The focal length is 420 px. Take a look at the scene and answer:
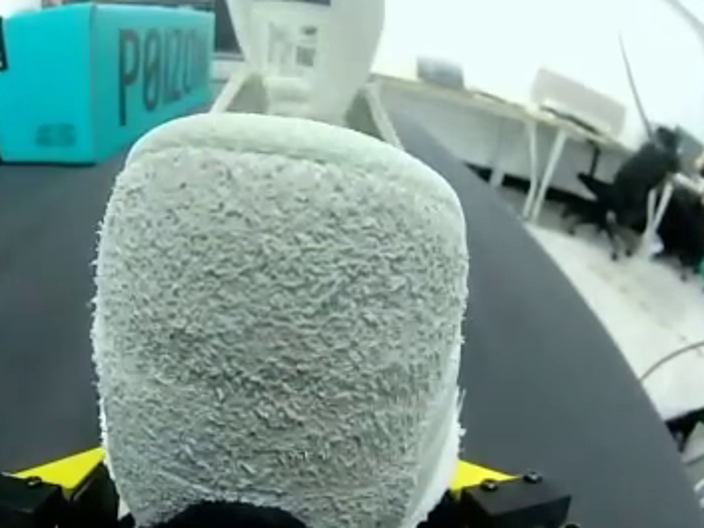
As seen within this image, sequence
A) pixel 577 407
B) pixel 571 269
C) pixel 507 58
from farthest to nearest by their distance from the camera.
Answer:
pixel 507 58, pixel 571 269, pixel 577 407

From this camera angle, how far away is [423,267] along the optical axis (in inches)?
2.52

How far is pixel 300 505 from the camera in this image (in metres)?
0.064

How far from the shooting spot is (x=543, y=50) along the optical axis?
289.3cm

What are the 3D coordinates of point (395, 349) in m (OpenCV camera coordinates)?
(0.007, 0.013, 0.064)

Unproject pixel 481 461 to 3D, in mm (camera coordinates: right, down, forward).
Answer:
(55, 76, 150)

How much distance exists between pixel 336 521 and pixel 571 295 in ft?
0.953

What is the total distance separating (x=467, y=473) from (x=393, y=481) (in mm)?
33

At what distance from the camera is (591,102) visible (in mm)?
3100

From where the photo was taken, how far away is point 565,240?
2746 mm

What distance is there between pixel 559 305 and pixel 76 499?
30.0cm

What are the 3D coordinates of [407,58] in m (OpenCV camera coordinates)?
(0.468, -1.507, 2.844)

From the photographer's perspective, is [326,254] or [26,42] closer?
[326,254]

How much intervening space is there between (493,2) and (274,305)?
138.88 inches

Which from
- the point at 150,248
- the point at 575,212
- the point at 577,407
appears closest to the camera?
the point at 150,248

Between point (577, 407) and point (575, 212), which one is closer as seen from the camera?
point (577, 407)

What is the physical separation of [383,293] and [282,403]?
2.3 cm

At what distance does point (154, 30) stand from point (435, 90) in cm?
244.4

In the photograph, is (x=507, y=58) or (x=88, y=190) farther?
(x=507, y=58)

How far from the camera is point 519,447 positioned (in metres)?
0.160

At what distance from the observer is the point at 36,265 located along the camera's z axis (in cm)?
19.2

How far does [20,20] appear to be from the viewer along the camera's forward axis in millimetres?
245

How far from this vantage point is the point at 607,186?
2711 millimetres
